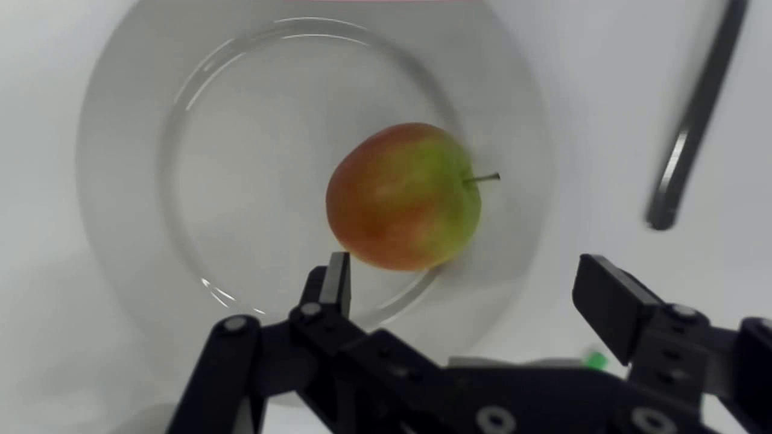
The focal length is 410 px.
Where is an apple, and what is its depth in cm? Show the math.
Location: (403, 193)
Edges: (357, 257), (456, 140)
Size in the image = sqrt((456 - 357)**2 + (257 - 140)**2) = 153 px
True size ~ 7.3 cm
Depth = focal length * true size / size in the image = 410 * 7.3 / 153 = 19.6 cm
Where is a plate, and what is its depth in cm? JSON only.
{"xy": [242, 88], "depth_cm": 23.2}
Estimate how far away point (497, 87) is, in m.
0.207
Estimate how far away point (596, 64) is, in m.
0.220
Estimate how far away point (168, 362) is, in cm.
27.6
